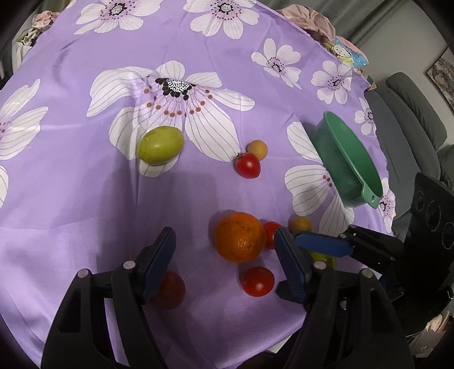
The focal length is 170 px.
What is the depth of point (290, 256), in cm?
8.6
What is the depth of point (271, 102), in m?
0.317
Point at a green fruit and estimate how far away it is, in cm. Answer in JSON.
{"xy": [164, 142], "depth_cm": 14.1}
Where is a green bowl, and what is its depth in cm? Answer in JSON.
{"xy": [344, 156], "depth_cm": 21.3}
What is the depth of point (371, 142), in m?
0.593
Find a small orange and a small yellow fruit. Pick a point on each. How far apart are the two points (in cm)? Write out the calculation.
Small orange: pixel (240, 236), depth ≈ 12.6 cm
Small yellow fruit: pixel (257, 148), depth ≈ 21.3 cm
Difference in the image plane ≈ 8.9 cm
Depth difference = 21.3 - 12.6 = 8.7 cm
Distance = √(difference in the image plane² + depth difference²) = √(8.9² + 8.7²) = 12.4 cm
